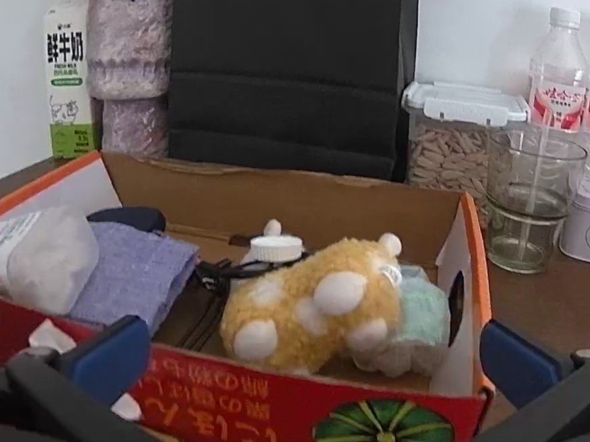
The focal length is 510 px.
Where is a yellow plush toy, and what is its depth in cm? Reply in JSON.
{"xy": [289, 319], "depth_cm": 24.8}
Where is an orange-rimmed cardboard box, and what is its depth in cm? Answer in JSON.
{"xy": [229, 408], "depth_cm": 20.5}
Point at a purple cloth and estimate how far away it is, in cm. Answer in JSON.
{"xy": [142, 273], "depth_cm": 28.6}
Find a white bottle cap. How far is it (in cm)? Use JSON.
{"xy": [559, 18], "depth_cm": 44.7}
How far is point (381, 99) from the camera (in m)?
0.464
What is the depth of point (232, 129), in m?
0.532
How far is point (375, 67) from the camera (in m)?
0.456
